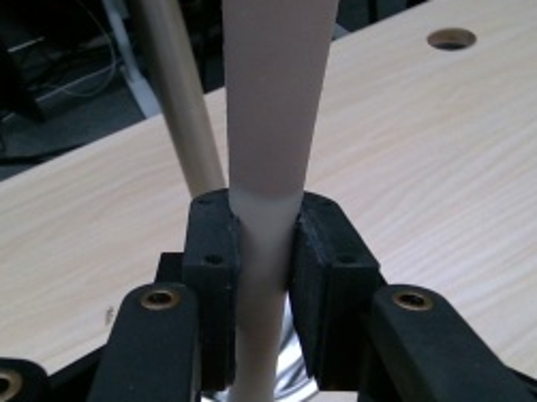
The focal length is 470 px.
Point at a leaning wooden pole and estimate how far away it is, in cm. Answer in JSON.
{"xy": [178, 84], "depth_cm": 18.8}
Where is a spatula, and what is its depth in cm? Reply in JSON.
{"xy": [270, 103], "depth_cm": 7.7}
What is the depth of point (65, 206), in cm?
44.0
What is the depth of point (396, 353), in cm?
6.7
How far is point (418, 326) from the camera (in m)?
0.068
